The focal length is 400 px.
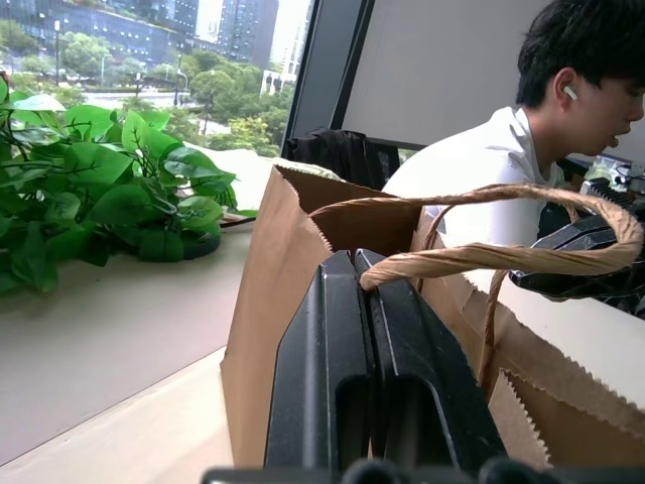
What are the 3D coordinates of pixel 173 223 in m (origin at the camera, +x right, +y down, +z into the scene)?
(-0.143, -0.021, 0.383)

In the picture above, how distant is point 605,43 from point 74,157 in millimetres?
769

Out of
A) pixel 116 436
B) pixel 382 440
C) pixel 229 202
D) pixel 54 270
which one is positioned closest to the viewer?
pixel 382 440

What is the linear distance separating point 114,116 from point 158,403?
0.949 feet

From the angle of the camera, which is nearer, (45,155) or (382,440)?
(382,440)

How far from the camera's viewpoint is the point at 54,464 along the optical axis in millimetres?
191

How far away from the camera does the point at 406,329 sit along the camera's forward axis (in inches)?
2.52

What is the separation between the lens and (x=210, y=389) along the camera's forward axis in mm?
252

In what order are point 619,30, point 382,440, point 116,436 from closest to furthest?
point 382,440, point 116,436, point 619,30

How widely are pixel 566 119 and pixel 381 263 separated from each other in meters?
0.823

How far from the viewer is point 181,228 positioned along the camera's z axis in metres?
0.390

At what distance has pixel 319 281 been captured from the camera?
7.4 cm

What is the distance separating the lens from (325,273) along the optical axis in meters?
0.075

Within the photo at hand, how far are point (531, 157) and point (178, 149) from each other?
64.4cm

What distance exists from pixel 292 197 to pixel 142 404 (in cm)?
16.0

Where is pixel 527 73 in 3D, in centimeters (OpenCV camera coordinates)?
(39.0, -32.6, 74.5)

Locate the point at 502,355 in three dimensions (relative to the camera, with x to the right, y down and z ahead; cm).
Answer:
(5.3, 3.3, 11.6)

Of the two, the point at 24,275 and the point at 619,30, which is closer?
the point at 24,275

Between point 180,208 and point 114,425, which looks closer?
point 114,425

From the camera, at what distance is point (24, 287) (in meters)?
0.303

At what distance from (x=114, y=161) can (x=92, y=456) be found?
0.226 metres

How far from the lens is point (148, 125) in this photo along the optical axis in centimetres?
39.2

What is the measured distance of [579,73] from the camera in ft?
2.208
